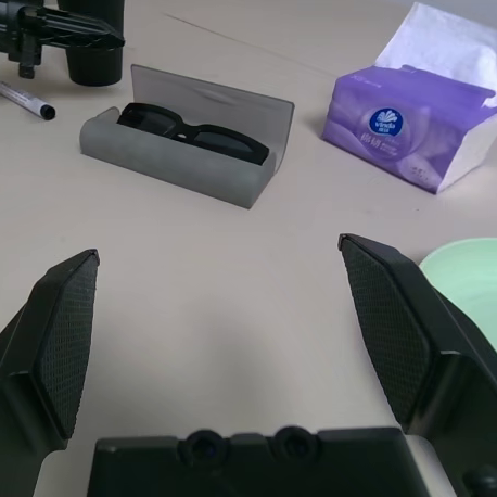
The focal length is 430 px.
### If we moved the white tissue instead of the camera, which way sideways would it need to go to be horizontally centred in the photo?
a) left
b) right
a) left

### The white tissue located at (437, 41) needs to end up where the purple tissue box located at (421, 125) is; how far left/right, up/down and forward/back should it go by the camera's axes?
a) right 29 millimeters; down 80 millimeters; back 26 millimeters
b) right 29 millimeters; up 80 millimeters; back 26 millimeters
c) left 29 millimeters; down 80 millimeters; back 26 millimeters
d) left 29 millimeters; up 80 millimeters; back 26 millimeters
c) left 29 millimeters; down 80 millimeters; back 26 millimeters

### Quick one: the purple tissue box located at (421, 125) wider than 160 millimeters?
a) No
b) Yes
a) No

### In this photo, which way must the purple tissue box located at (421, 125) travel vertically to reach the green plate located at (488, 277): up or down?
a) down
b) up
a) down

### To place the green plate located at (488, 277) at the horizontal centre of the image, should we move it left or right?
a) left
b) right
a) left

